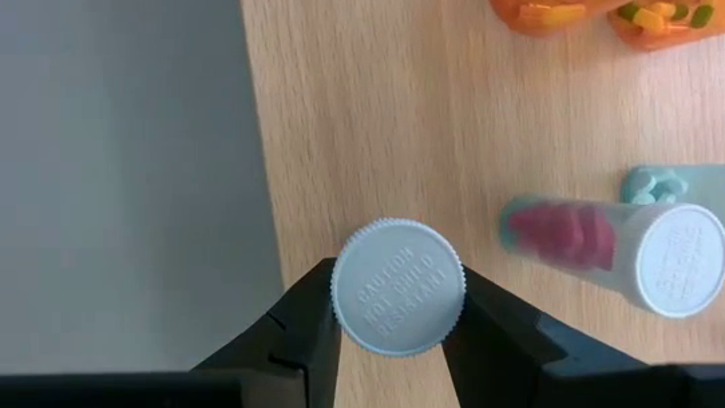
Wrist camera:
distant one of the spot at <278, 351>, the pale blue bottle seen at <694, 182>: the pale blue bottle seen at <694, 182>
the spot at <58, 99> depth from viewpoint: 6in
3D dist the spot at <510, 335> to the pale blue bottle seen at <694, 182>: 5in
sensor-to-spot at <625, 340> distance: 7in
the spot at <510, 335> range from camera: 3in
